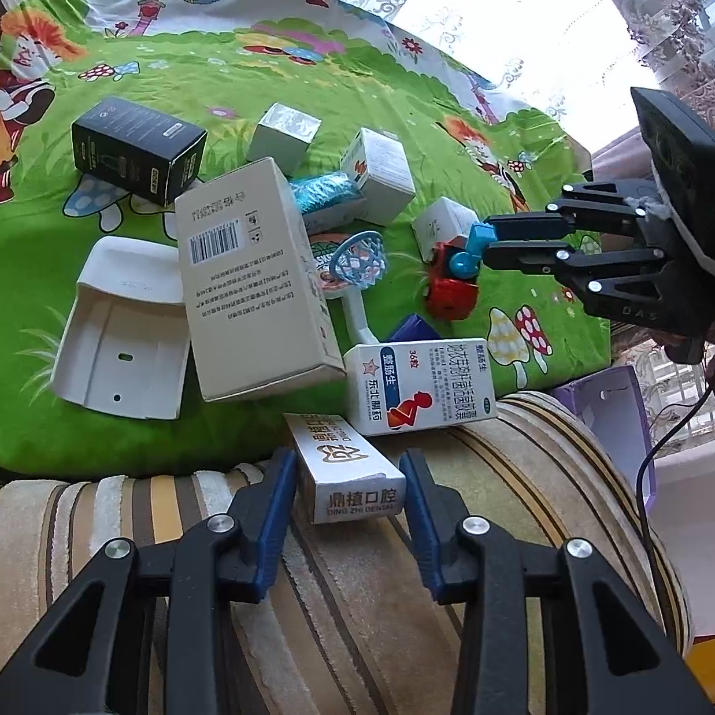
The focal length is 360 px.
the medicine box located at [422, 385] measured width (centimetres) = 4
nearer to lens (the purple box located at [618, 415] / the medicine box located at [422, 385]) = medicine box
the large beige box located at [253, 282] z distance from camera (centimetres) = 13
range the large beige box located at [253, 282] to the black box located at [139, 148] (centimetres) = 12
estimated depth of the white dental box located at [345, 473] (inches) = 4
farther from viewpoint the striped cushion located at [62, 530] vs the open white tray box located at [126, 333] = open white tray box
